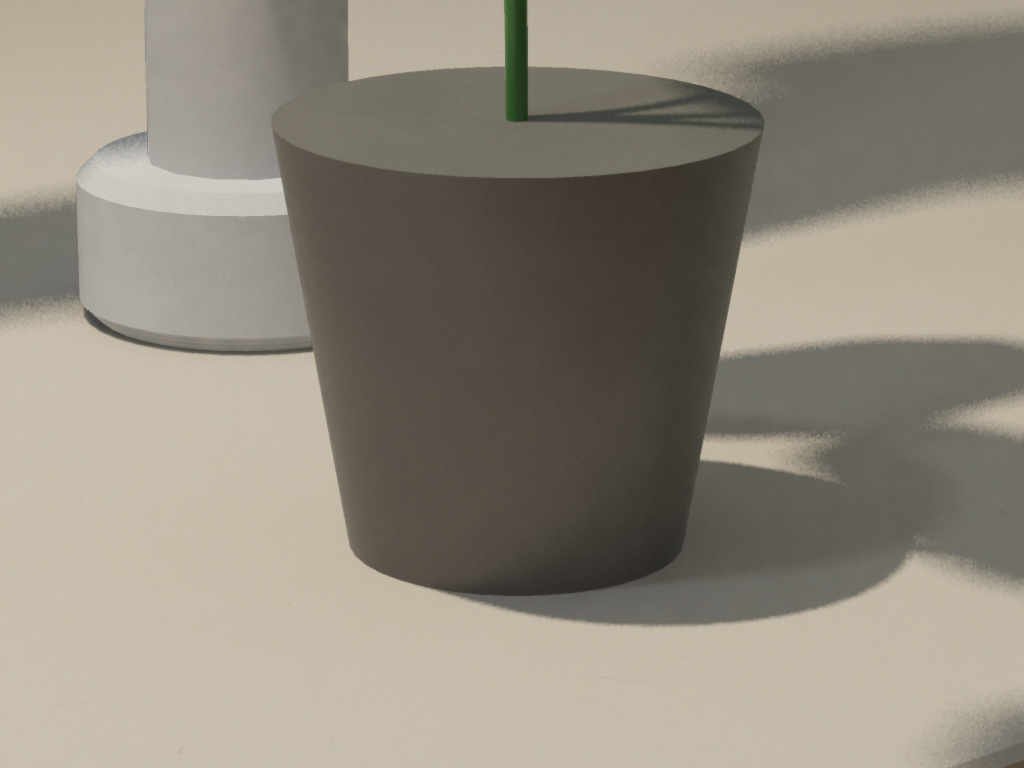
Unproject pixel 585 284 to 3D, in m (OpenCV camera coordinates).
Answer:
(0.013, -0.017, 0.701)

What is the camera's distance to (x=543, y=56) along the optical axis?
116.3 cm

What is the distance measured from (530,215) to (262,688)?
0.303 feet

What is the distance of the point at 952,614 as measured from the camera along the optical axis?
2.353 feet

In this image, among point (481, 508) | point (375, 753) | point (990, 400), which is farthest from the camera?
point (990, 400)

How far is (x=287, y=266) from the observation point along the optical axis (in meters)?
0.867

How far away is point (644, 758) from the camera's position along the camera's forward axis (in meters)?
0.652

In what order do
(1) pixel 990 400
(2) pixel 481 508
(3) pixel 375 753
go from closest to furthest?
(3) pixel 375 753 < (2) pixel 481 508 < (1) pixel 990 400

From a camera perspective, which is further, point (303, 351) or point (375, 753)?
point (303, 351)

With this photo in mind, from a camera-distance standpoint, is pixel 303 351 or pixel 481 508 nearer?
pixel 481 508

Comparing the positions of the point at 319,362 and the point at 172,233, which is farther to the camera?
the point at 172,233

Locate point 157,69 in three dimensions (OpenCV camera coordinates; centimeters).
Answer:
(-7.7, -6.8, 88.0)

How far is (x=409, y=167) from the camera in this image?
2.287 feet

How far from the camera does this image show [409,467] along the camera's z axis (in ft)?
2.365

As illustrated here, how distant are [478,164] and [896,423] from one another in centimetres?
15.8

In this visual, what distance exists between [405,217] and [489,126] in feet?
0.119

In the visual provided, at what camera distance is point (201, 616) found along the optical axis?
715mm

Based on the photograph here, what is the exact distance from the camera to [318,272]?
0.720m

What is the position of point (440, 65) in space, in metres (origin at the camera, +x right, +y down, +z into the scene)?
(-0.020, -0.090, 1.151)

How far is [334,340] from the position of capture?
723 millimetres

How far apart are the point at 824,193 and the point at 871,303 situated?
0.333 feet

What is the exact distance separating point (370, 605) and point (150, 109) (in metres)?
0.199

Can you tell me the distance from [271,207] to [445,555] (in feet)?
0.522
